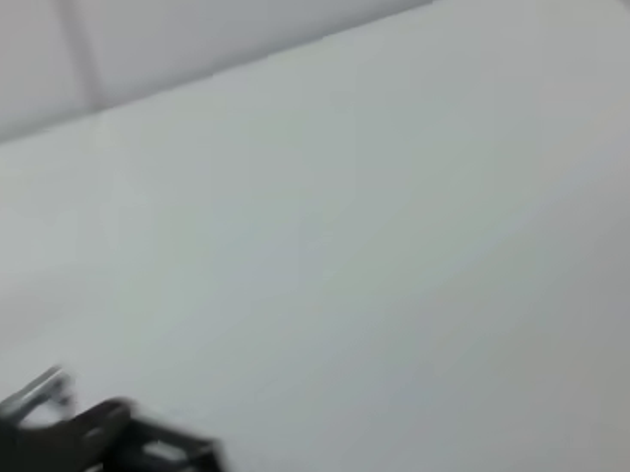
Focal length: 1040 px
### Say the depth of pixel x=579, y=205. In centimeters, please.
63.2 cm

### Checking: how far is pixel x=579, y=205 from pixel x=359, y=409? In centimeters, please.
20.3 cm

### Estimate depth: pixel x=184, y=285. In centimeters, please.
63.8 cm

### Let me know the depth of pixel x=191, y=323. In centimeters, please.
60.8 cm

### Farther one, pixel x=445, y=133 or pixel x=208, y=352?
pixel x=445, y=133

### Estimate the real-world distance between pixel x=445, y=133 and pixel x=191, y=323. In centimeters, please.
23.5 cm

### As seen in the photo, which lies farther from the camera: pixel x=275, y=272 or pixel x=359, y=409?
pixel x=275, y=272

